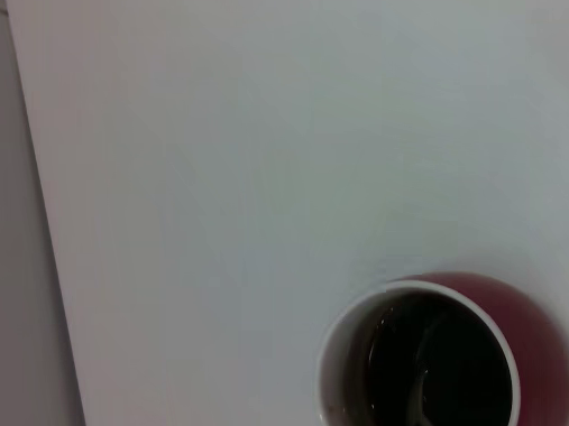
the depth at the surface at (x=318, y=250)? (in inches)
15 inches
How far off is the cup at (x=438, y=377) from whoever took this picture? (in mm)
324 millimetres
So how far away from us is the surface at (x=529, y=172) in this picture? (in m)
0.32 metres
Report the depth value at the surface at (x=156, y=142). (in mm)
450 millimetres
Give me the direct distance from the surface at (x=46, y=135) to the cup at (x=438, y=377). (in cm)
34 centimetres
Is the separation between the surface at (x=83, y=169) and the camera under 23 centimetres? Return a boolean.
false
